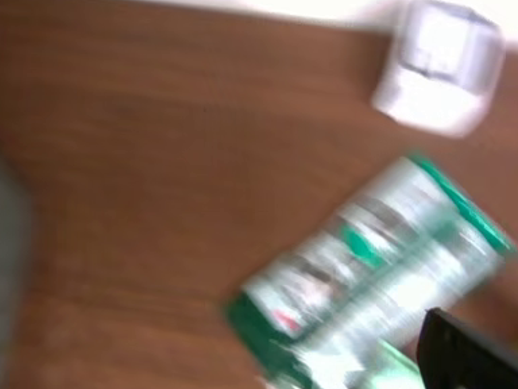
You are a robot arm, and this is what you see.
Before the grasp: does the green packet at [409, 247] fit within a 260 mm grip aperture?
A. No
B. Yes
B
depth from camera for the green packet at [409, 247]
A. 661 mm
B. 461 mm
B
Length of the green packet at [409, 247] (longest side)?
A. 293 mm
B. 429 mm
A
